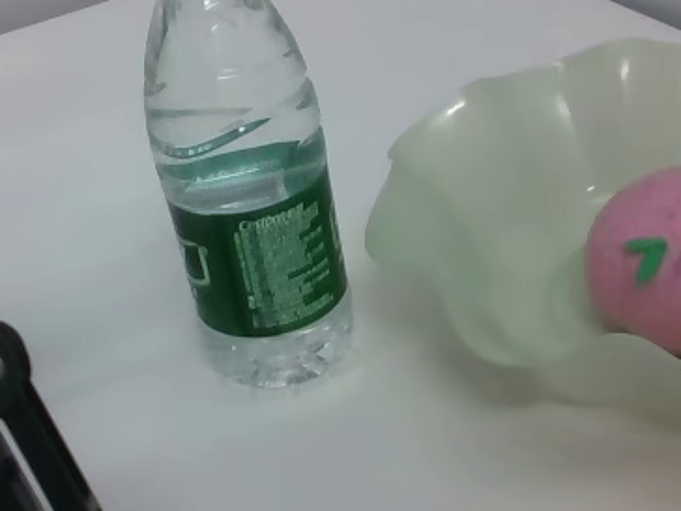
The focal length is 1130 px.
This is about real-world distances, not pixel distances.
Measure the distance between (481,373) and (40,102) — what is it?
38.1cm

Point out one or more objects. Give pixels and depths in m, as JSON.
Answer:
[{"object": "bottle", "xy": [246, 204], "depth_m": 0.377}]

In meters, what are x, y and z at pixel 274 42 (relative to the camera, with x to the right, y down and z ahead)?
(-0.022, -0.070, 0.371)

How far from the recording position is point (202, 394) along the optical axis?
1.409 feet

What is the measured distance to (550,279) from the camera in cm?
45.1

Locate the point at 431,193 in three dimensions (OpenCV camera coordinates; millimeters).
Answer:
(35, -24, 445)

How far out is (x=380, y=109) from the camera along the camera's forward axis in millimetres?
607

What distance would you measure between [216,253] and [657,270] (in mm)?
146

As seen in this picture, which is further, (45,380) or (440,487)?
(45,380)

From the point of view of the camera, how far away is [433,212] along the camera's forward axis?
1.442 ft

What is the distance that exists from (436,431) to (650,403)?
0.070 m

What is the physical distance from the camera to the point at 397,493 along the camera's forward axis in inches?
14.73

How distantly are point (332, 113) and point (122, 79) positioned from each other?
0.156 metres

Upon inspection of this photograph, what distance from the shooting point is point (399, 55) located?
66.1 cm

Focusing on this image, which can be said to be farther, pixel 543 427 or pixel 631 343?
pixel 543 427

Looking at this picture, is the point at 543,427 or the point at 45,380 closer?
the point at 543,427

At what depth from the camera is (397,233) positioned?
0.412 metres

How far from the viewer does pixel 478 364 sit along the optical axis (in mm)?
423
